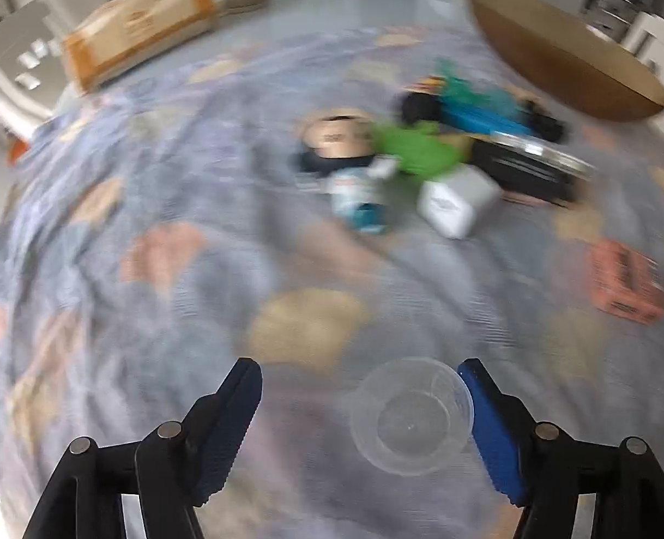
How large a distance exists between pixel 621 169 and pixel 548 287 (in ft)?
0.603

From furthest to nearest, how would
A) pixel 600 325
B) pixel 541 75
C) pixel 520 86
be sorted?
pixel 520 86, pixel 541 75, pixel 600 325

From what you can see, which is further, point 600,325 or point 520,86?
point 520,86

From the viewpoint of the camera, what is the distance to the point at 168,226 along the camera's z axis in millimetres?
176

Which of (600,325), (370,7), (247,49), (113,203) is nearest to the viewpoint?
(600,325)

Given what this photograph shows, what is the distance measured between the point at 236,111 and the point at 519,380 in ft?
0.827

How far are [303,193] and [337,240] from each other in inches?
1.46

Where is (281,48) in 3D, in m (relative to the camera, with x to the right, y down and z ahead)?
(-0.054, -0.222, 0.282)

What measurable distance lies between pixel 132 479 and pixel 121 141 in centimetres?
25.0

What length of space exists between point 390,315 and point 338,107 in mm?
162

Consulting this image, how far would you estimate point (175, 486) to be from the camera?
54 millimetres

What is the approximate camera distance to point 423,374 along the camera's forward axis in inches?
5.42

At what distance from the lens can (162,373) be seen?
0.137 meters

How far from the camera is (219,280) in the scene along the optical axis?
0.159 metres

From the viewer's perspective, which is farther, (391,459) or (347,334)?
(347,334)

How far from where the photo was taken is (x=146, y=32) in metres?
0.270

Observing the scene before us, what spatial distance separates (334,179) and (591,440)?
192mm

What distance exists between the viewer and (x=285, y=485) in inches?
4.51

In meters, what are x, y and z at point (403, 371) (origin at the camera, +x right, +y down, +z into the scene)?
(0.031, 0.045, 0.139)

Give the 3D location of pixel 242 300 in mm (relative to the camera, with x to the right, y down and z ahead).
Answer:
(-42, 14, 154)

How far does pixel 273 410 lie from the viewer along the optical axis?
0.130m

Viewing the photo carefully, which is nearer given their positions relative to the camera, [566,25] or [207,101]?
[207,101]

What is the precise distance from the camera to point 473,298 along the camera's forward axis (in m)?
0.155
